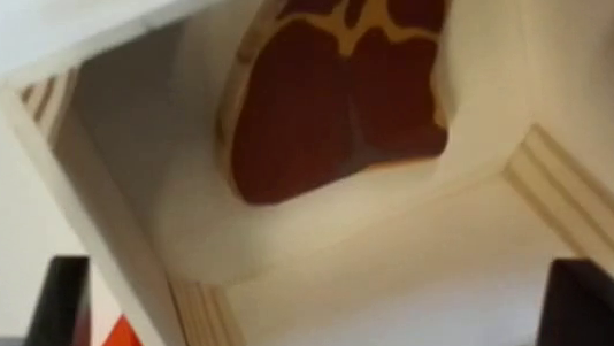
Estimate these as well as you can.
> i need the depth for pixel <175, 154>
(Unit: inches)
It's 9.4 inches away.
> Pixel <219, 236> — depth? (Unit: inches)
I'd estimate 10.2 inches.
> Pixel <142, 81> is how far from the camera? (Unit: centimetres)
Maybe 22.2 centimetres.
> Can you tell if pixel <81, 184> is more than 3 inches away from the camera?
Yep.
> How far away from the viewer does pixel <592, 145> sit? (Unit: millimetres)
About 245 millimetres from the camera.
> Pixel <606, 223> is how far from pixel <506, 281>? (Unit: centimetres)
It's about 3.0 centimetres.
